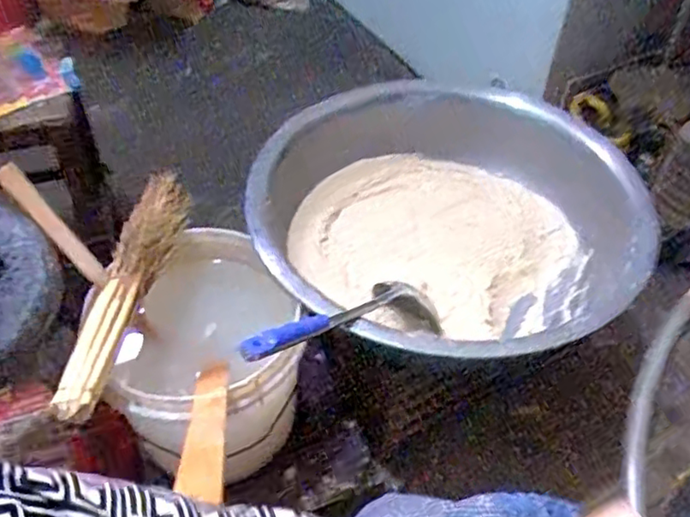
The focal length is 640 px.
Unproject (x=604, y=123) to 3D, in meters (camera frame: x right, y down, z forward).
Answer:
(0.555, -0.288, 1.365)

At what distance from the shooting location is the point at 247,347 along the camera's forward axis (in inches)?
23.33

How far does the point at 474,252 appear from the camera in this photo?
95.3 cm

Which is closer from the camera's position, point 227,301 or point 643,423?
point 643,423

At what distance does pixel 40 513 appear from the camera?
0.829ft

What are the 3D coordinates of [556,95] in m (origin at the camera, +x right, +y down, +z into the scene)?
(0.451, -0.349, 1.367)

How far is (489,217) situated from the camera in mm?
1005

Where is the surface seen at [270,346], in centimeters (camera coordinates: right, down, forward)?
(-6.9, 8.2, 59.7)

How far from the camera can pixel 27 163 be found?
1106mm

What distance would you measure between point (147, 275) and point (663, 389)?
1.780 ft

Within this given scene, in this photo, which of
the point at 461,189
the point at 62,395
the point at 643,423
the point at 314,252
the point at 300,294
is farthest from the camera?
the point at 461,189

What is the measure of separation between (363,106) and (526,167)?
0.35 meters

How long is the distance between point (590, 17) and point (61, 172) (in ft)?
3.50

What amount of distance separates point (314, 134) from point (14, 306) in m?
0.54

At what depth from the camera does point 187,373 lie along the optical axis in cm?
82.5

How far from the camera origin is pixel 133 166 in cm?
128.5

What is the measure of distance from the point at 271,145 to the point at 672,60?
2.888ft

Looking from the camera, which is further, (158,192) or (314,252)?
(314,252)

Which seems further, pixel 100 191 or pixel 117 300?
pixel 100 191

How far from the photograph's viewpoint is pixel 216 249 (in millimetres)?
830

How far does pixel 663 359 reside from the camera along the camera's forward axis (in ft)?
1.80

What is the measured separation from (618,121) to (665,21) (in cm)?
20.7

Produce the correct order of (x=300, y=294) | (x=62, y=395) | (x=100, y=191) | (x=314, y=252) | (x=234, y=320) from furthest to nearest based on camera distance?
(x=100, y=191)
(x=314, y=252)
(x=234, y=320)
(x=300, y=294)
(x=62, y=395)
